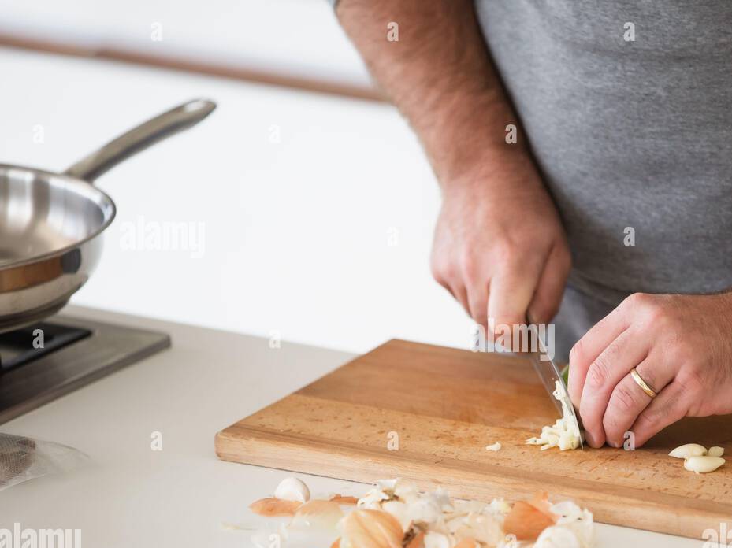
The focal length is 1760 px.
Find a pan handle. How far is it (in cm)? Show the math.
Position in the image: (140, 138)
Edge pixels: (65, 174), (211, 101)
Size in the image = √((211 - 65)² + (174 - 101)²) = 163 px
Actual size ≈ 13.5 cm
Distance = focal length · actual size / size in the image = 1760 · 13.5 / 163 = 145.8 cm
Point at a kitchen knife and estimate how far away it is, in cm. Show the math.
Position in the image: (551, 377)
Edge pixels: (526, 316), (583, 446)
Size in the image = √((583 - 526)² + (446 - 316)²) = 142 px
Actual size ≈ 10.9 cm
Distance = focal length · actual size / size in the image = 1760 · 10.9 / 142 = 135.1 cm
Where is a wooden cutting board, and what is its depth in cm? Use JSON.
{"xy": [512, 412], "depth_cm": 133.1}
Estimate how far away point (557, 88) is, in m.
1.50
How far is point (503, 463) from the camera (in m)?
1.24
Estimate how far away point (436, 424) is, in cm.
130.4
